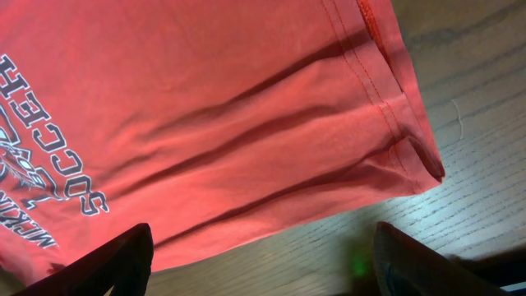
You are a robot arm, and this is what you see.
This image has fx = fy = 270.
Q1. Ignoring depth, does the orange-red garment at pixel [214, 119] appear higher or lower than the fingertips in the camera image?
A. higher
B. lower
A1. A. higher

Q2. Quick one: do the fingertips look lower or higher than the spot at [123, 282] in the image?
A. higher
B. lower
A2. A. higher

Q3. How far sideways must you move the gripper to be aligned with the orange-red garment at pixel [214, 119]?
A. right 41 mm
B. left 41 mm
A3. B. left 41 mm

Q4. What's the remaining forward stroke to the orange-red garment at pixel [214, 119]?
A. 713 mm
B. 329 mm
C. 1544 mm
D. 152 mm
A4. D. 152 mm

